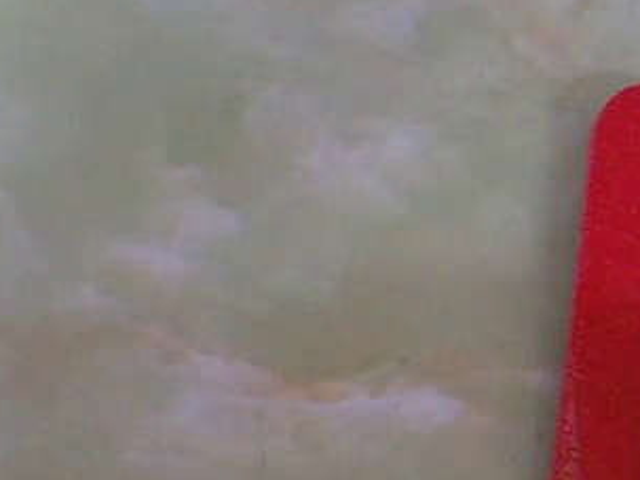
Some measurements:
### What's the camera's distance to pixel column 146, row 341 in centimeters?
The distance between the lens and pixel column 146, row 341 is 10.0 cm.

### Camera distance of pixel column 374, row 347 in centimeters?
Looking through the camera, pixel column 374, row 347 is about 10.2 cm away.

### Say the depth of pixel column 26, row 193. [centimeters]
The depth of pixel column 26, row 193 is 10.2 cm.

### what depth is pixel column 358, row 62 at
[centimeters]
From the viewpoint of this photo, pixel column 358, row 62 is 10.7 cm away.

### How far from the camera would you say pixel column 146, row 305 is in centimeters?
Pixel column 146, row 305 sits 10.1 cm from the camera.

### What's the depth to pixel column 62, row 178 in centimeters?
Pixel column 62, row 178 is at a depth of 10.2 cm.

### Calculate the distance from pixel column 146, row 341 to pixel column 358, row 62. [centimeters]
The estimated distance from pixel column 358, row 62 to pixel column 146, row 341 is 4.4 cm.

